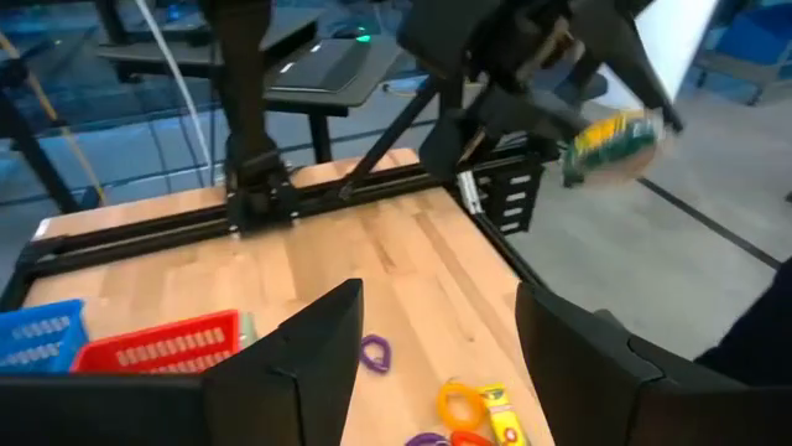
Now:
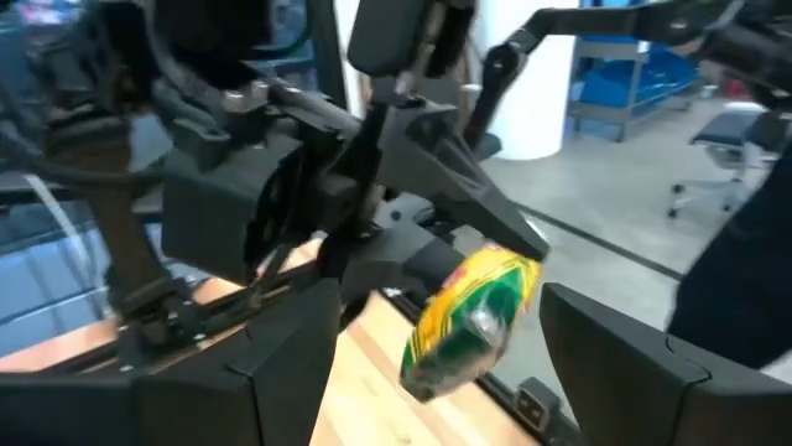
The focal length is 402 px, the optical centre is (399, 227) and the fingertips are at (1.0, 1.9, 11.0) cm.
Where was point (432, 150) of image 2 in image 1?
[622, 14]
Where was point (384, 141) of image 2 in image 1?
[578, 1]
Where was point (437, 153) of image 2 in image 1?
[626, 17]
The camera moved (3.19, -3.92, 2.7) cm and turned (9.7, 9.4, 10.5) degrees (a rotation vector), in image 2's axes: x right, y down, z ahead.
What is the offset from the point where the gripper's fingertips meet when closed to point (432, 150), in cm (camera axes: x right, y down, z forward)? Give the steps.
Match in image 1: (622, 14)
Lens distortion: small
With the camera's turn undone = (622, 14) rotated by (-9.7, -9.4, -10.5) degrees = (500, 79)
Parallax in y = 79 - 150 = -71 px
Pixels from centre = 79 - 227 = -148 px
Depth = (focal length * move down - pixels from centre * move ahead) / parallax = (402 * (-3.92) - (-148) * 2.7) / (-71) = (-1575.84 - (-399.6)) / (-71) = -1176.24 / (-71) = 16.6 cm
Right of the camera = (x - centre x) * depth / focal length = (432 - 399) * 16.6 / 402 = 1.4 cm
Down from the camera = (y - centre y) * depth / focal length = (150 - 227) * 16.6 / 402 = -3.2 cm
Offset = (right, down, depth) - fingertips = (1.4, -3.2, 16.6) - (1.0, 1.9, 11.0) = (0.4, -5.1, 5.6) cm
Between the fingers? no
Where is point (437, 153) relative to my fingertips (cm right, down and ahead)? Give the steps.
Match in image 1: (626, 17)
Lens distortion: small
With the camera's turn undone = (626, 17) rotated by (-9.7, -9.4, -10.5) degrees = (504, 81)
Parallax in y = 81 - 153 = -72 px
Pixels from centre = 81 - 227 = -146 px
Depth = (focal length * move down - pixels from centre * move ahead) / parallax = (402 * (-3.92) - (-146) * 2.7) / (-72) = (-1575.84 - (-394.2)) / (-72) = -1181.64 / (-72) = 16.4 cm
Right of the camera = (x - centre x) * depth / focal length = (437 - 399) * 16.4 / 402 = 1.6 cm
Down from the camera = (y - centre y) * depth / focal length = (153 - 227) * 16.4 / 402 = -3.0 cm
Offset = (right, down, depth) - fingertips = (1.6, -3.0, 16.4) - (1.0, 1.9, 11.0) = (0.6, -4.9, 5.4) cm
Between the fingers? no
